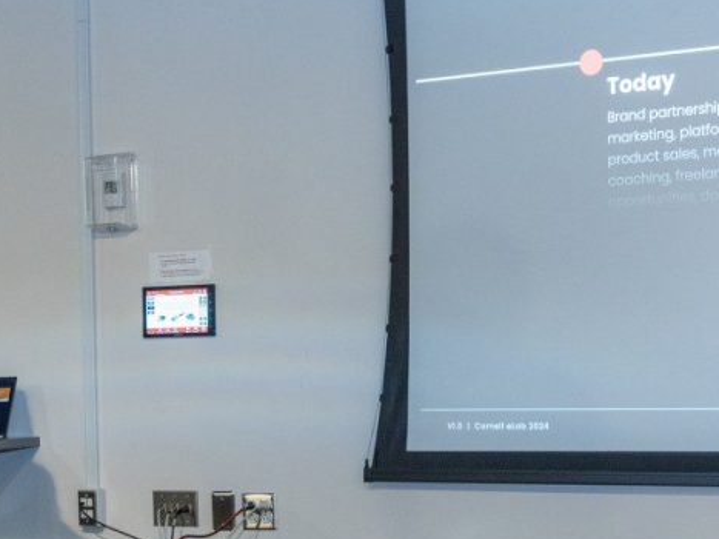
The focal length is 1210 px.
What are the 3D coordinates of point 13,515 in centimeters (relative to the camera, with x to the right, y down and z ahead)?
(-111, 78, 379)

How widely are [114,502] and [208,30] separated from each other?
148 centimetres

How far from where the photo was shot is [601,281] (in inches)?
126

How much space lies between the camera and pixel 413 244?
3.39 metres

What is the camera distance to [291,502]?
3.49 meters

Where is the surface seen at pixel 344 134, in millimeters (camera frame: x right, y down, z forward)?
(-46, -388, 3501)

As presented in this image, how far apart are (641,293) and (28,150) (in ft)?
6.43

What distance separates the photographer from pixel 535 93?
10.8ft

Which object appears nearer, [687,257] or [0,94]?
[687,257]

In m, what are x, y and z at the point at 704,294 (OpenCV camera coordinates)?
(0.87, 0.07, 3.12)

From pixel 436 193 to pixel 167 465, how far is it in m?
1.16

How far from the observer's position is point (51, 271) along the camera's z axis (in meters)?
3.79

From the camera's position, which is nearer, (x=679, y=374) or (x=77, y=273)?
(x=679, y=374)

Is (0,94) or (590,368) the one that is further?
(0,94)

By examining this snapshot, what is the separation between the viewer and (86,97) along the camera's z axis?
3.78 metres

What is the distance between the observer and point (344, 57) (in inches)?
138

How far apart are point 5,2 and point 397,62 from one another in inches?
54.1

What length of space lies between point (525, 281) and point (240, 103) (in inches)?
40.0

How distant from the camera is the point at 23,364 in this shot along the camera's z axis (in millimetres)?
3809

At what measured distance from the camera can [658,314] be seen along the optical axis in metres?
3.16

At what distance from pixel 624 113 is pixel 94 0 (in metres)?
1.69
